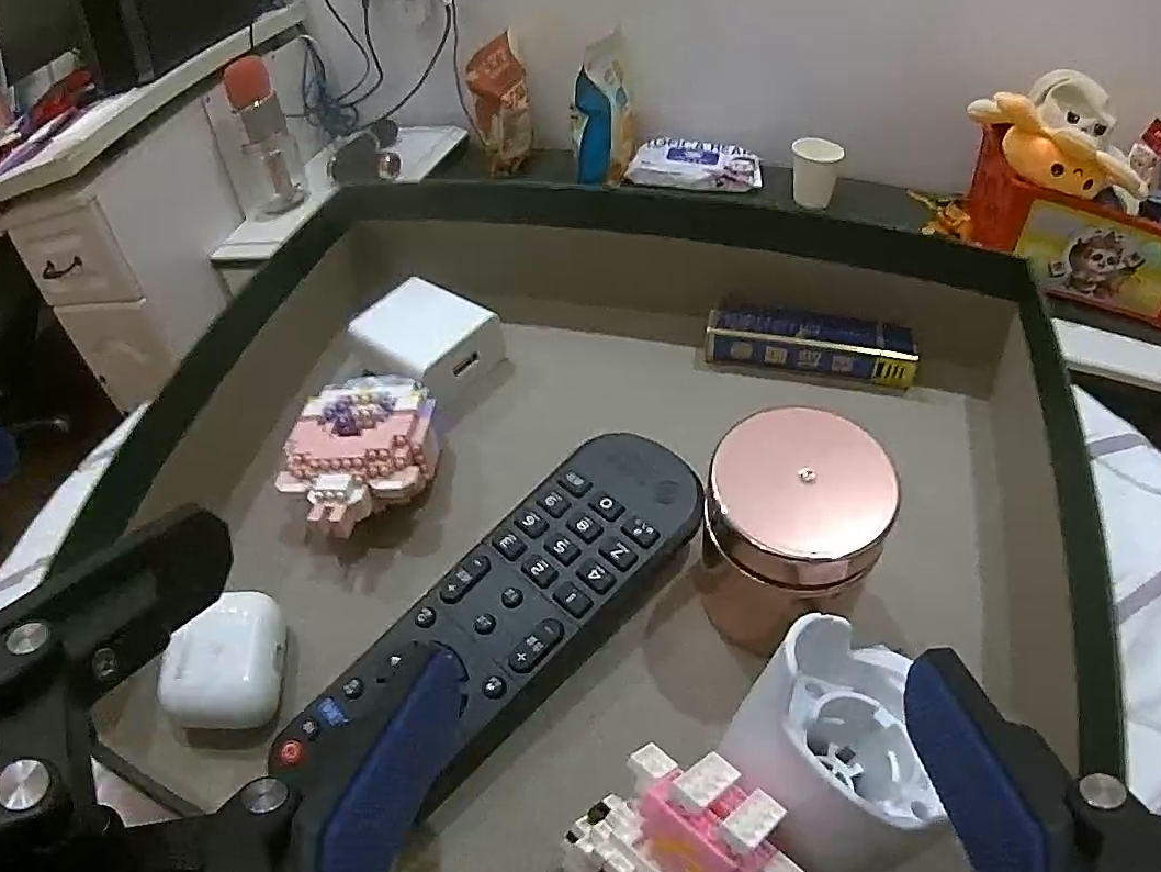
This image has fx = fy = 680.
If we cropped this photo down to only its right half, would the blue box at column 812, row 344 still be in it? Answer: yes
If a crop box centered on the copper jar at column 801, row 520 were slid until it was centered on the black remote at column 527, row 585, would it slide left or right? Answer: left
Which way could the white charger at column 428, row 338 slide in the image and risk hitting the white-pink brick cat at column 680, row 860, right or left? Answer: right
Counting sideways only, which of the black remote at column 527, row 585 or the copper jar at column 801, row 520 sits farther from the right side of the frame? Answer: the black remote
